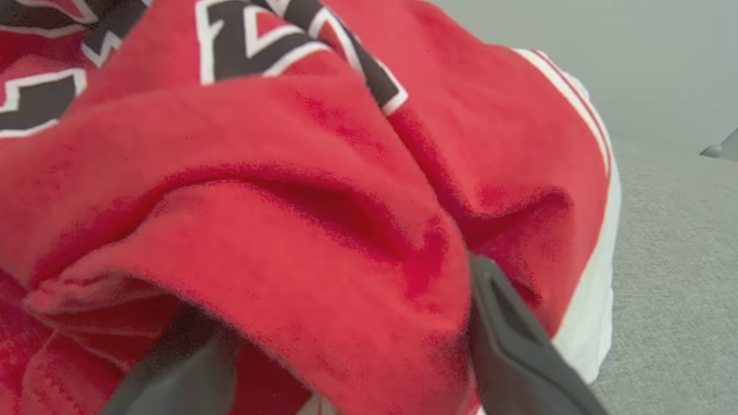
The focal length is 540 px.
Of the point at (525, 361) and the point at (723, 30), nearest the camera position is the point at (525, 361).
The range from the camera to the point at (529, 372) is eight centimetres.
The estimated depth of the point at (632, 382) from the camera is twenty-three centimetres.
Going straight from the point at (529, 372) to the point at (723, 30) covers ninety centimetres.
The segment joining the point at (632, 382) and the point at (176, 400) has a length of twenty-one centimetres.
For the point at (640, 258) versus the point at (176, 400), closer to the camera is the point at (176, 400).
